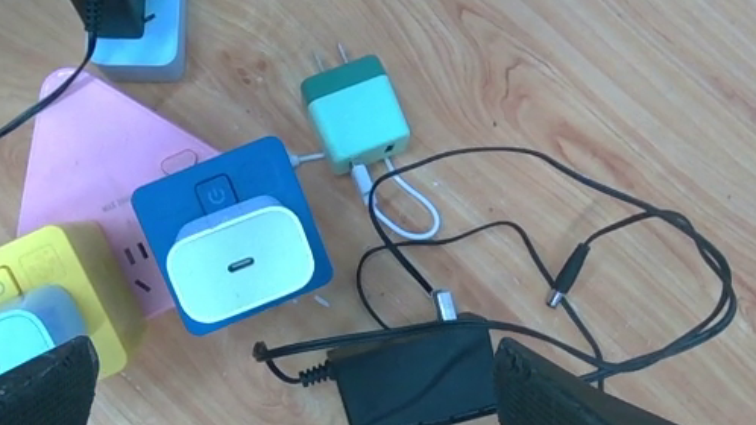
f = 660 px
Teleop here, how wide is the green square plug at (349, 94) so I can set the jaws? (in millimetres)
41 millimeters
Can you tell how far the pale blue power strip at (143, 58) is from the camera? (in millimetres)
310 millimeters
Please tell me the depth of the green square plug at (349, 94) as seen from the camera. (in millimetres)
309 millimeters
